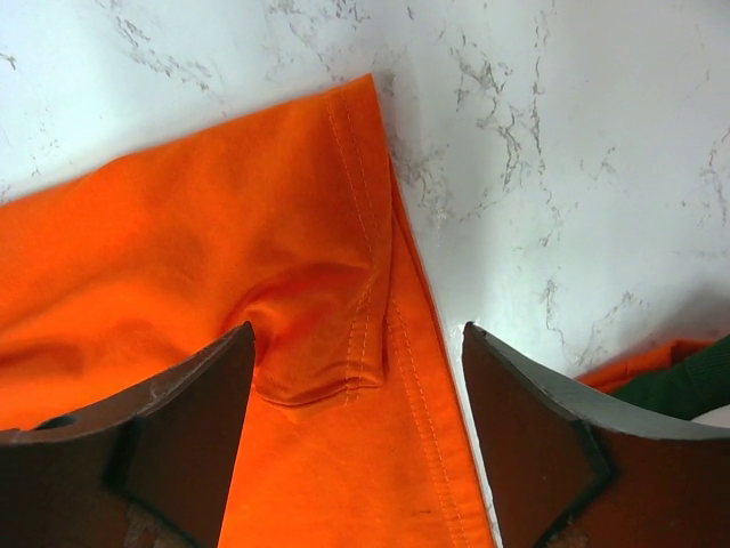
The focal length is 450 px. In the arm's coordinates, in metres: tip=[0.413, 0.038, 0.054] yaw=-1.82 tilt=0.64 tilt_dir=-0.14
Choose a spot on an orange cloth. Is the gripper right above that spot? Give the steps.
Orange cloth: at (265, 219)
Where the gripper would land: (362, 314)
Gap right in the picture ≈ -0.034 m
Gap up in the picture ≈ 0.038 m
Picture right, in the arm's axes = (cos(yaw), sin(yaw)) = (cos(-1.82), sin(-1.82)) = (-0.247, -0.969)
Picture up, in the arm's axes = (-sin(yaw), cos(yaw)) = (0.969, -0.247)
Move = gap right × picture right + gap up × picture up = -0.034 × (-0.247, -0.969) + 0.038 × (0.969, -0.247) = (0.045, 0.024) m
Goal = tip + move = (0.413, 0.038) + (0.045, 0.024) = (0.458, 0.062) m
Length of the move = √(0.045² + 0.024²) = 0.051 m
Lined up (within 0.02 m)? 0.051 ≥ 0.02, so no
